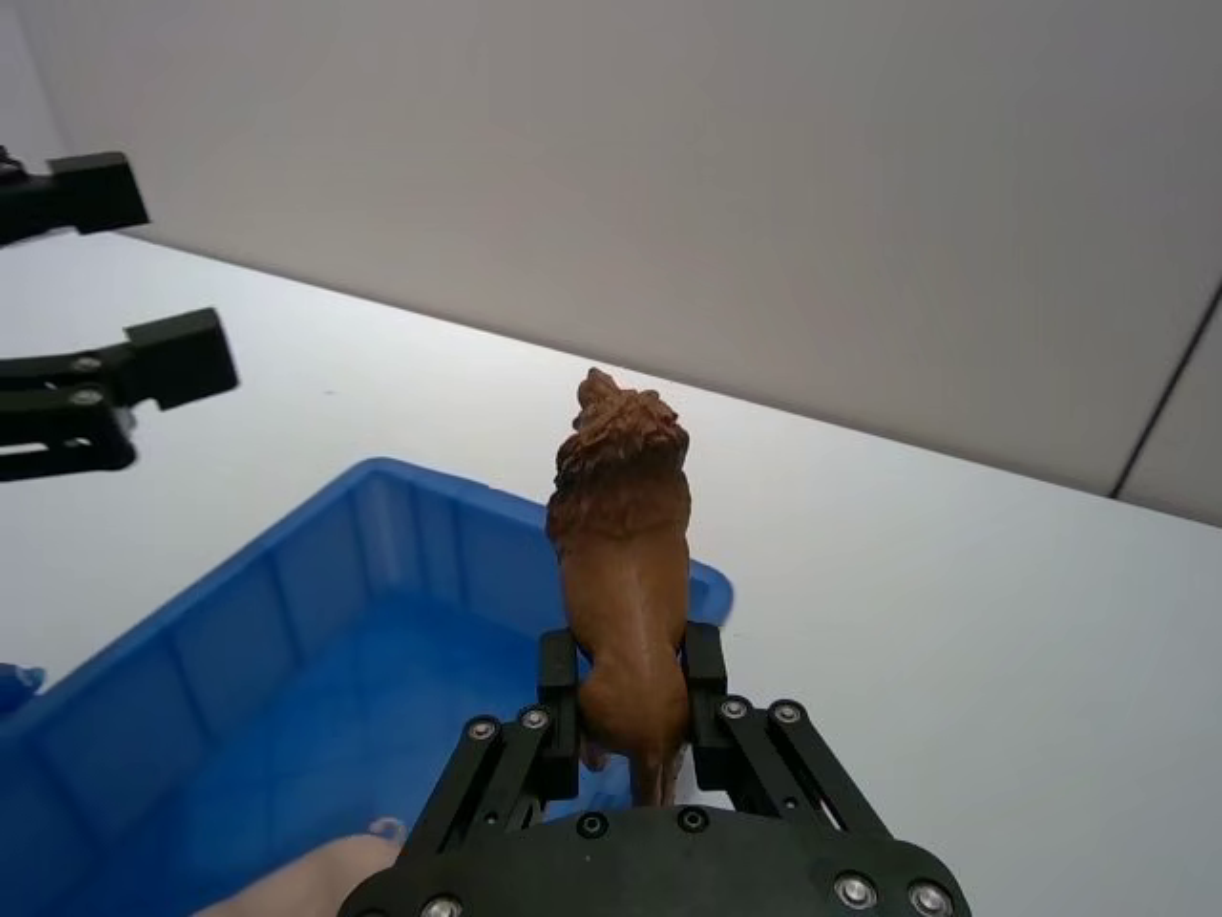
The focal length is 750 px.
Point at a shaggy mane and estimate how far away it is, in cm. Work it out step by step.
Pixel: (625, 436)
Edges: (618, 388), (618, 535)
Size in the image = 535 − 388 = 147 px
Physical size ≈ 3.3 cm
Distance from the camera = focal length × physical size ÷ size in the image = 750 × 3.3 ÷ 147 = 16.8 cm
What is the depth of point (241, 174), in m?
0.633
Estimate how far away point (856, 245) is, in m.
0.456
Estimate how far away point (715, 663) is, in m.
0.158
